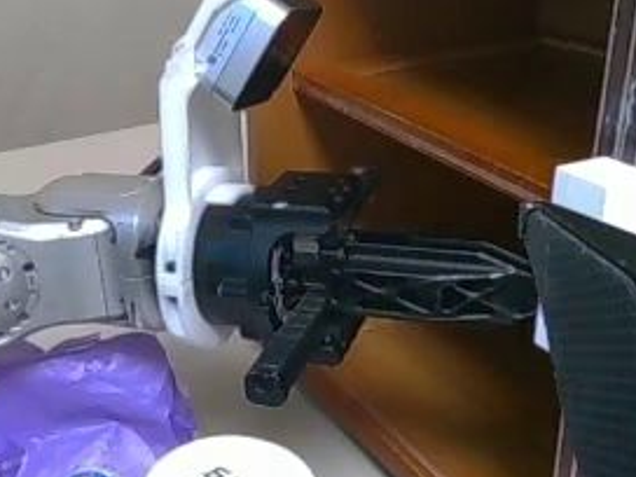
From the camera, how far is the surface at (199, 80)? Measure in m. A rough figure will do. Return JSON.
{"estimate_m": 0.29}

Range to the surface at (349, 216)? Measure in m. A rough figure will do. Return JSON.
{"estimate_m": 0.31}

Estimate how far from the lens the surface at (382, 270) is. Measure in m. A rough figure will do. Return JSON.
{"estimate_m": 0.30}

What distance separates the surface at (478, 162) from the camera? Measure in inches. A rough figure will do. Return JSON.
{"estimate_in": 13}

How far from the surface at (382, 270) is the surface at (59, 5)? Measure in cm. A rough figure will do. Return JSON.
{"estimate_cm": 77}

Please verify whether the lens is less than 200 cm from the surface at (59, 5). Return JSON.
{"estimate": true}

